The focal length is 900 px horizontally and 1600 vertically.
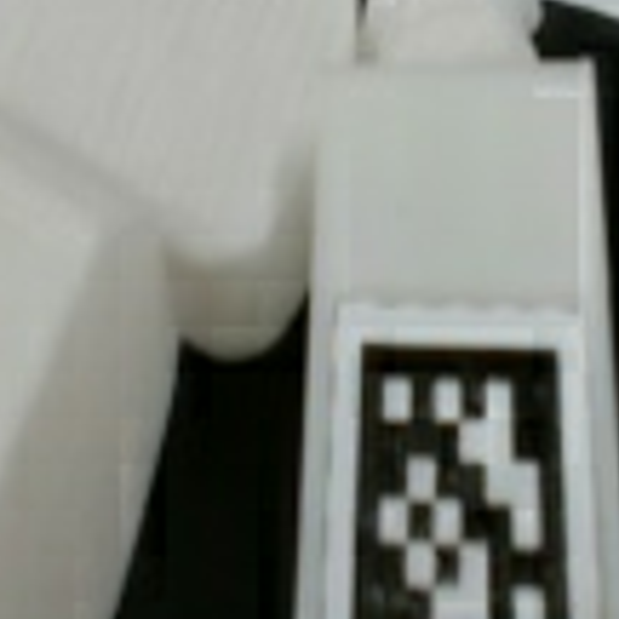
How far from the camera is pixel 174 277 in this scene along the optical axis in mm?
113

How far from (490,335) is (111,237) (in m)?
0.04

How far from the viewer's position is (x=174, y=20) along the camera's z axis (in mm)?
122

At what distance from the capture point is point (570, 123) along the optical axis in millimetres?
101

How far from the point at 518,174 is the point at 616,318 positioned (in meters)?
0.03

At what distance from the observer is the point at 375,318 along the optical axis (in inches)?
3.75

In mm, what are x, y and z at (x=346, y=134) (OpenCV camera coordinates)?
(4, -11, 104)

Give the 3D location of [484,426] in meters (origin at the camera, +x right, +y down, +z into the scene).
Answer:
(0.018, 0.007, 0.090)

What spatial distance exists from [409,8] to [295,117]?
0.02 meters

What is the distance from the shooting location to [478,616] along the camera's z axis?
0.08 meters

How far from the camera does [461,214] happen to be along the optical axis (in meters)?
0.10

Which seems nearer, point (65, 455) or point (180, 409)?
point (65, 455)

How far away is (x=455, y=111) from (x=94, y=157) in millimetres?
45

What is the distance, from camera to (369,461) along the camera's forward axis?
0.294ft

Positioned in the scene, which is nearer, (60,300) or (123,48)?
(60,300)

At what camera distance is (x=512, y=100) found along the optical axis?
0.10m

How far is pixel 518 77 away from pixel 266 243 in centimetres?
3.2

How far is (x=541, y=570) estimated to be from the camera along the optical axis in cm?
8.4

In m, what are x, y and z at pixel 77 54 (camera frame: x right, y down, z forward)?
(-0.029, -0.018, 0.122)

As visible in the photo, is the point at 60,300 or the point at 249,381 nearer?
the point at 60,300

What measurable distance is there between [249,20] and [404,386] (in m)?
0.04
